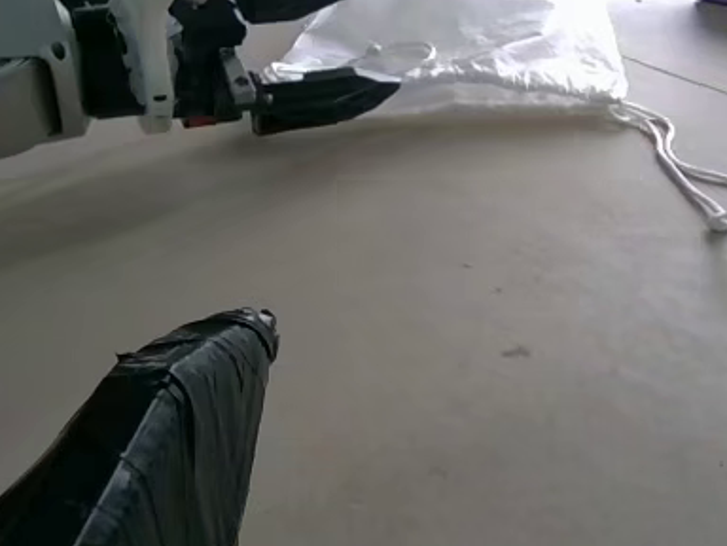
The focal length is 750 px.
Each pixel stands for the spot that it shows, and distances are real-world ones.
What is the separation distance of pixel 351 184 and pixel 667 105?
0.170m

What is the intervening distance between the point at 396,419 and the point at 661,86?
273 mm

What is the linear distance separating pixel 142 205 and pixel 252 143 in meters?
0.070

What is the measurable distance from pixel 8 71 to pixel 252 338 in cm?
26.4

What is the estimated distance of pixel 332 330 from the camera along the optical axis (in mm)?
256

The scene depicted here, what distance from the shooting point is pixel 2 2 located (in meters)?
0.327

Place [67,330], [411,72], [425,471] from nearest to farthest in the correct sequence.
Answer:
[425,471] < [67,330] < [411,72]

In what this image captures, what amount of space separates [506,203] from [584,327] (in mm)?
86

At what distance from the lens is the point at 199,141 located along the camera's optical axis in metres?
0.405

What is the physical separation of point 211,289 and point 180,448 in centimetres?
21.9

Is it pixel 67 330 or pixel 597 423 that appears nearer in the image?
pixel 597 423

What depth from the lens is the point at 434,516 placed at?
0.187 m

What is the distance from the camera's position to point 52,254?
32.4 centimetres

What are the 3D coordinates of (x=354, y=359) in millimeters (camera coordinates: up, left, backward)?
(-28, 2, -243)

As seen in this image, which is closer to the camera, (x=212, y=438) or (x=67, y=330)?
(x=212, y=438)

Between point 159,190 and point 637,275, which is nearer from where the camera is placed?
point 637,275

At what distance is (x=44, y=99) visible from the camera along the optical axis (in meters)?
0.330

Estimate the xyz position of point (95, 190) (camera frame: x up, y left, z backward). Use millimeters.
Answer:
(39, 127, -372)

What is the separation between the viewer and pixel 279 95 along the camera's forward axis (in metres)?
0.373

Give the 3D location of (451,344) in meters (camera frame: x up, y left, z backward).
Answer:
(-0.023, -0.029, -0.241)

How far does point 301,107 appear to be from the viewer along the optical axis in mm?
377

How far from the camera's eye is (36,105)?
1.075 ft

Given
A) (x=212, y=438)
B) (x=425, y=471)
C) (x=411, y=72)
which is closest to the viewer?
(x=212, y=438)
